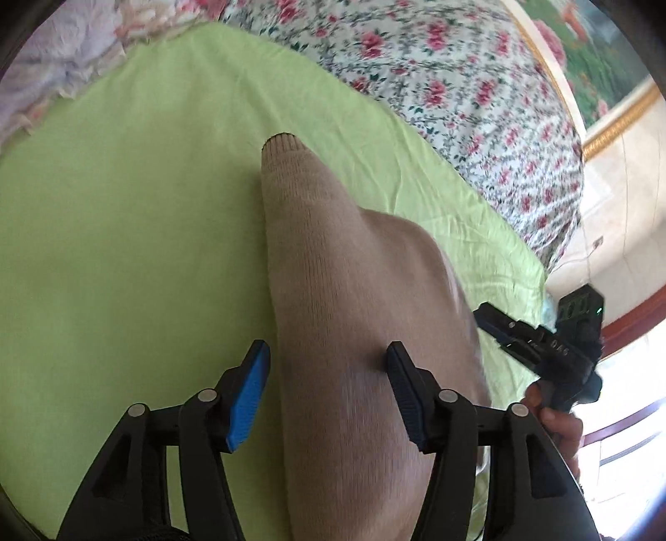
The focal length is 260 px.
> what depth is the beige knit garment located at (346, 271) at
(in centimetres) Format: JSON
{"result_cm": 14.0}
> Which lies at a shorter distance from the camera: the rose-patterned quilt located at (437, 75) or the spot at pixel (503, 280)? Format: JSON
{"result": "rose-patterned quilt located at (437, 75)"}
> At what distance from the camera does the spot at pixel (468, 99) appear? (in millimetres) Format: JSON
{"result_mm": 326}
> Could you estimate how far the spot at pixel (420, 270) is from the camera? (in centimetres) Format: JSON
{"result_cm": 21.1}
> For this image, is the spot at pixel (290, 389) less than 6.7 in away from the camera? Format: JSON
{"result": true}
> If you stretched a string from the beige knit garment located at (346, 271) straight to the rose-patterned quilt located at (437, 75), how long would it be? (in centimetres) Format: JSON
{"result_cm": 40.4}
